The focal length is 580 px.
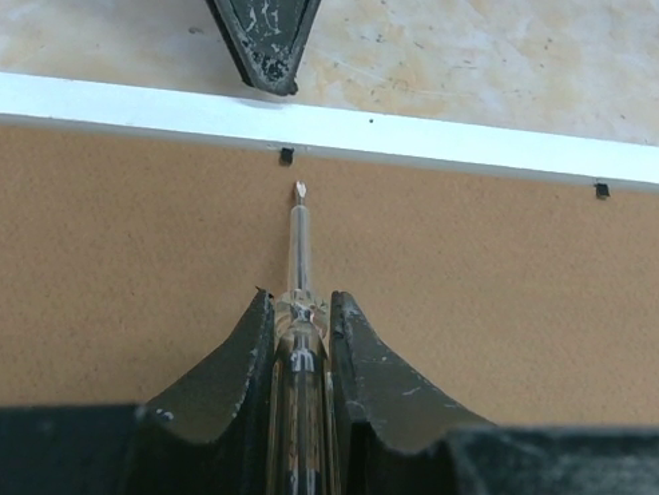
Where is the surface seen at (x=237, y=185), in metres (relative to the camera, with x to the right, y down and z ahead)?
(-0.032, -0.021, 0.197)

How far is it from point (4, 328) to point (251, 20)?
0.401 feet

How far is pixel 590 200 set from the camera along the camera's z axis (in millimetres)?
217

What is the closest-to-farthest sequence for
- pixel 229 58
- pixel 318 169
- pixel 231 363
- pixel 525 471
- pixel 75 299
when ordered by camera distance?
1. pixel 525 471
2. pixel 231 363
3. pixel 75 299
4. pixel 318 169
5. pixel 229 58

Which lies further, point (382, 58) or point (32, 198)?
point (382, 58)

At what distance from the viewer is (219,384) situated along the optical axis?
0.295 feet

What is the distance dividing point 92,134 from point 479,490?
0.632 feet

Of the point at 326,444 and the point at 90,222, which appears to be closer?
the point at 326,444

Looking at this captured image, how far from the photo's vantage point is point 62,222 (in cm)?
18.1

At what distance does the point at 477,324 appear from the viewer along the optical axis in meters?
0.190

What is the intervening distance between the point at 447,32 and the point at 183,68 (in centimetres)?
12.4

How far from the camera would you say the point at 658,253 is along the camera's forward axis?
8.35 inches

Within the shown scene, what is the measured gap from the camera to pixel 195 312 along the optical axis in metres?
0.177

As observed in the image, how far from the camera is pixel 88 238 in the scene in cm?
18.1

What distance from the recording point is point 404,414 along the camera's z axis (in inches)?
3.12

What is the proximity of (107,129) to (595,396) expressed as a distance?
0.183 metres

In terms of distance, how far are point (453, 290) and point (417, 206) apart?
3.2cm

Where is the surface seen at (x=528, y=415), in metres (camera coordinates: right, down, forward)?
(0.061, 0.051, 0.180)

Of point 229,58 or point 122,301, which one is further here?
point 229,58

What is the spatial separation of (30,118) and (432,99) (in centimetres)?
16.1

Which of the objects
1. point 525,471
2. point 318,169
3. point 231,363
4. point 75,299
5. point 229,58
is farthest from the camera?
point 229,58

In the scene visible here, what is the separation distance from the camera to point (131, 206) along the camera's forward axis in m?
0.187

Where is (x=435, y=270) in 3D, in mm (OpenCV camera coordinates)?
(35, 8, 195)
